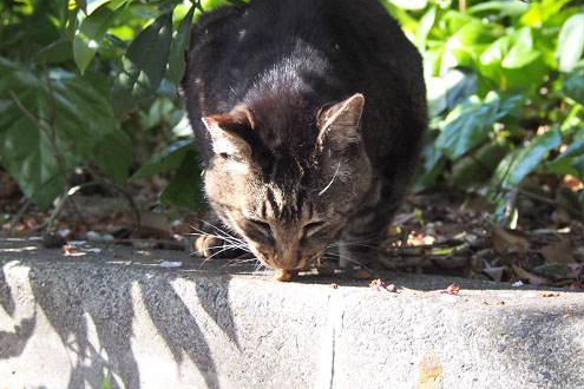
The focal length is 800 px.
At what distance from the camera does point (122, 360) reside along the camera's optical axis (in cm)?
229

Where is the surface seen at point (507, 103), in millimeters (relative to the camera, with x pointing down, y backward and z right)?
(-413, -3610, 976)

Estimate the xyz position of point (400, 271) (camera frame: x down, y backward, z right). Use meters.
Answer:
(0.26, -2.68, 0.36)

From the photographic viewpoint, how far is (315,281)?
2290mm

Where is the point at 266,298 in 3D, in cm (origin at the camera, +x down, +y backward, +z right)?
(27, -205, -7)

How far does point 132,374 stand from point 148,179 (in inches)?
106

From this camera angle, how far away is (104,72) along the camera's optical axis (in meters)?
4.10

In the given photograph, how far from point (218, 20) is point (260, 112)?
0.87 metres

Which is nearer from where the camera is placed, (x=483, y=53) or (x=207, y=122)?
(x=207, y=122)

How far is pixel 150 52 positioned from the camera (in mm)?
2509

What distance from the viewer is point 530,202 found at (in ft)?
13.0

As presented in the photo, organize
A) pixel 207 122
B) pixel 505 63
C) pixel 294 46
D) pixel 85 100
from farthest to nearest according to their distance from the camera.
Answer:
pixel 505 63, pixel 85 100, pixel 294 46, pixel 207 122

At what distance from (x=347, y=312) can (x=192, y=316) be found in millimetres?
462

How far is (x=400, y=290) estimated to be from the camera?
2113mm

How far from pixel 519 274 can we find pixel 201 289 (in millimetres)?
1187

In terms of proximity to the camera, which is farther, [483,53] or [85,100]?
[483,53]

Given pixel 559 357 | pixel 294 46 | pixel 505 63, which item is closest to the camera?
pixel 559 357

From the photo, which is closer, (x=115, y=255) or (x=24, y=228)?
(x=115, y=255)

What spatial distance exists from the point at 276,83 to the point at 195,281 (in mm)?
670

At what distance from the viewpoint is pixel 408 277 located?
238cm

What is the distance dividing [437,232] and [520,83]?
1162 millimetres

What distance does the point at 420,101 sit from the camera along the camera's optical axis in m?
3.07

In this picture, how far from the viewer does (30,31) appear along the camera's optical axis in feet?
13.3
